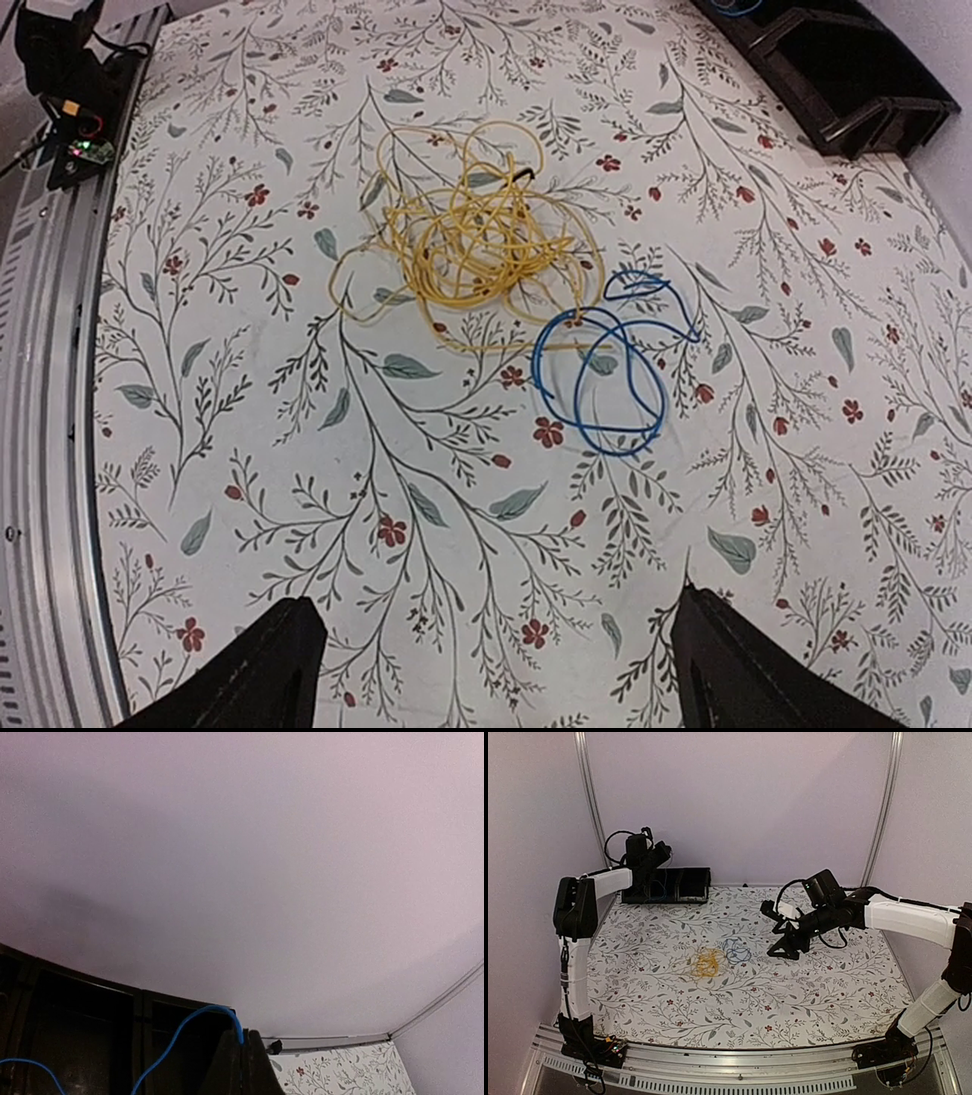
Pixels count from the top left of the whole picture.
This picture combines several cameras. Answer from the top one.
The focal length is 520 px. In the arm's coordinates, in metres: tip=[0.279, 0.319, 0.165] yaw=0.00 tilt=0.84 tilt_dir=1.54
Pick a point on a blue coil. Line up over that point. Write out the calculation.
Blue coil: at (608, 372)
Going straight down, the gripper lands at: (486, 590)
Offset right in the picture ~ 0.070 m
Offset up in the picture ~ 0.114 m
Picture right, in the arm's axes = (cos(yaw), sin(yaw)) = (cos(0.00), sin(0.00)) = (1.000, 0.000)
Picture up, in the arm's axes = (-sin(yaw), cos(yaw)) = (0.000, 1.000)
Move = offset right * picture right + offset up * picture up = 0.070 * (1.000, 0.000) + 0.114 * (0.000, 1.000) = (0.070, 0.114) m
Target = tip + move = (0.279, 0.319) + (0.070, 0.114) = (0.349, 0.433) m
Distance to move = sqrt(0.070**2 + 0.114**2) = 0.134 m
Lined up to begin with (within 0.02 m)? 0.134 >= 0.02, so no
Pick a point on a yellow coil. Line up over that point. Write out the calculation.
Yellow coil: at (458, 245)
Going straight down, the gripper lands at: (486, 590)
Offset right in the picture ~ -0.014 m
Offset up in the picture ~ 0.199 m
Picture right, in the arm's axes = (cos(yaw), sin(yaw)) = (cos(0.00), sin(0.00)) = (1.000, 0.000)
Picture up, in the arm's axes = (-sin(yaw), cos(yaw)) = (0.000, 1.000)
Move = offset right * picture right + offset up * picture up = -0.014 * (1.000, 0.000) + 0.199 * (0.000, 1.000) = (-0.014, 0.199) m
Target = tip + move = (0.279, 0.319) + (-0.014, 0.199) = (0.265, 0.518) m
Distance to move = sqrt((-0.014)**2 + 0.199**2) = 0.199 m
Lined up to begin with (within 0.02 m)? 0.199 >= 0.02, so no
